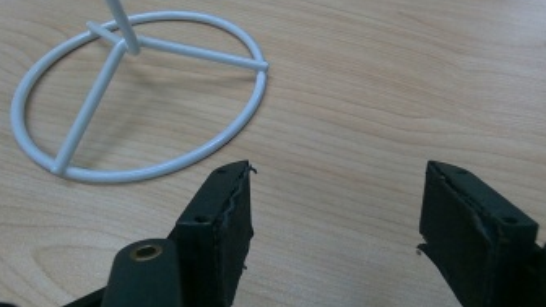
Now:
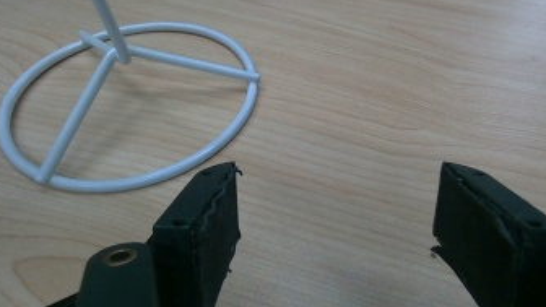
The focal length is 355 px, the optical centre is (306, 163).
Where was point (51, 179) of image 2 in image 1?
[65, 170]
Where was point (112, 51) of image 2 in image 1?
[122, 41]
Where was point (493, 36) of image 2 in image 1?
[503, 21]
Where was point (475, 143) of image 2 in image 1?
[484, 131]
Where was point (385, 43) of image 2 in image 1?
[394, 29]
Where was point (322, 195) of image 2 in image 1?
[332, 184]
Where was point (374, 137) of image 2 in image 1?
[383, 125]
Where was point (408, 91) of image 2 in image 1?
[417, 79]
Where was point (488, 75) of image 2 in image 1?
[498, 61]
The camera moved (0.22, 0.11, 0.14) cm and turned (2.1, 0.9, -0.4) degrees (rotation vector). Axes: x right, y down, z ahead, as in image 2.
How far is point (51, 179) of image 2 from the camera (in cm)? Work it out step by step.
Match in image 1: (65, 170)
Lens distortion: small
Corrected for the turn = (65, 170) rotated by (-2.1, -0.9, 0.4) degrees = (56, 181)
Disparity in x = 56 - 51 = 5 px, too small to triangulate
Depth ≈ 15.7 cm
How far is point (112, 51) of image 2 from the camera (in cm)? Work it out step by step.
Match in image 1: (122, 41)
Lens distortion: small
Corrected for the turn = (122, 41) rotated by (-2.1, -0.9, 0.4) degrees = (118, 53)
Disparity in x = 118 - 112 = 6 px, too small to triangulate
Depth ≈ 17.2 cm
